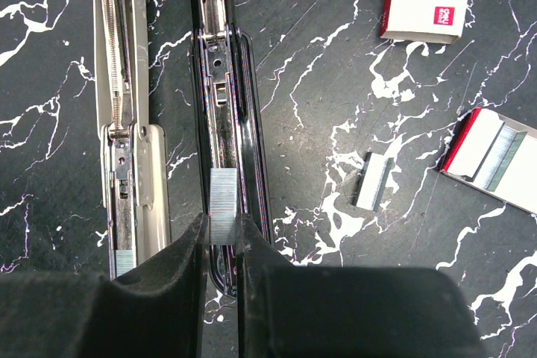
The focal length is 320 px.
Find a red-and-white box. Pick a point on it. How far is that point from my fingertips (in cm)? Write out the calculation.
Where the fingertips would meet: at (222, 220), depth ≈ 14.9 cm
Red-and-white box: at (418, 20), depth ≈ 17.1 cm
Forward = object depth - fingertip depth = 17.1 - 14.9 = 2.2 cm
Right of the fingertips ≈ 10.3 cm
Down from the fingertips ≈ -10.4 cm
Distance = √(forward² + right² + down²) = √(2.2² + 10.3² + (-10.4)²) = 14.8 cm
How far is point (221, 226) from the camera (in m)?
0.148
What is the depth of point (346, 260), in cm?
19.3
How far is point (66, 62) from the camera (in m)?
0.204
